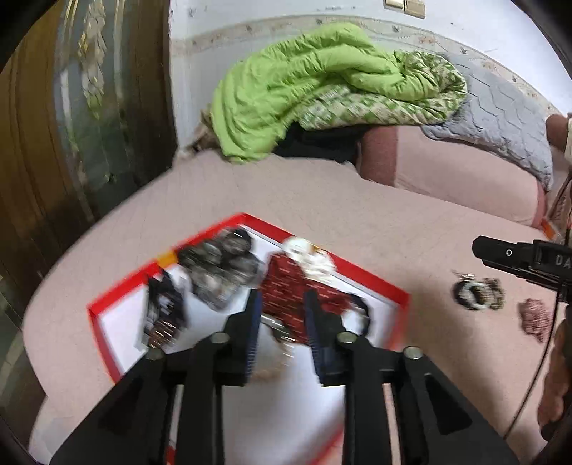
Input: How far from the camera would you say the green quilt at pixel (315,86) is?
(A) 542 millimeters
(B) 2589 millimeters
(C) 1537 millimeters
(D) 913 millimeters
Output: (A)
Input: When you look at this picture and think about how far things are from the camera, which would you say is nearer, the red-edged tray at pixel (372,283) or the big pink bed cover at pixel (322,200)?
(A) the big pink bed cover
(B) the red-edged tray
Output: (B)
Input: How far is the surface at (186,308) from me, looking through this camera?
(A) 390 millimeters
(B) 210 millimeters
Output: (B)
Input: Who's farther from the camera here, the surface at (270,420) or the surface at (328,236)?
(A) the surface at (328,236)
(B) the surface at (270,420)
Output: (A)
